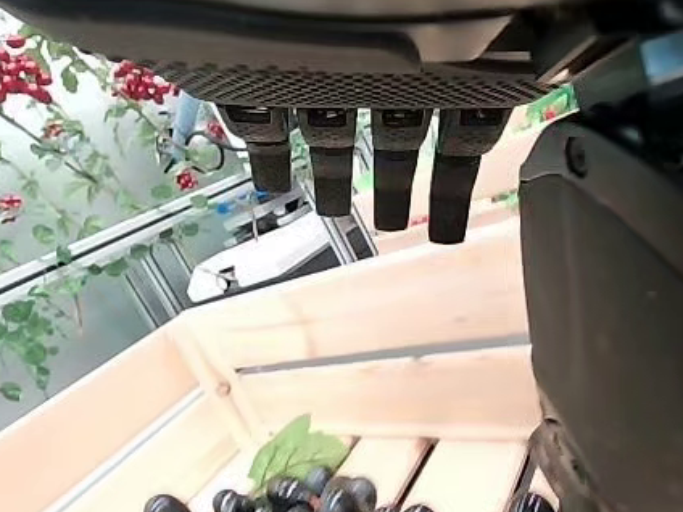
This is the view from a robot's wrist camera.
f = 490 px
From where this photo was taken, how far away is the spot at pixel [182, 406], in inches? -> 16.9 in
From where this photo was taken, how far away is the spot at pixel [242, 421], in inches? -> 16.6 in
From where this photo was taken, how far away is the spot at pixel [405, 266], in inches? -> 10.4 in
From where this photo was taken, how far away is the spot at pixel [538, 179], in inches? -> 3.2 in
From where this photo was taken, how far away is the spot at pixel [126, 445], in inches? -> 15.9 in
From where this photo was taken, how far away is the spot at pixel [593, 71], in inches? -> 2.5 in
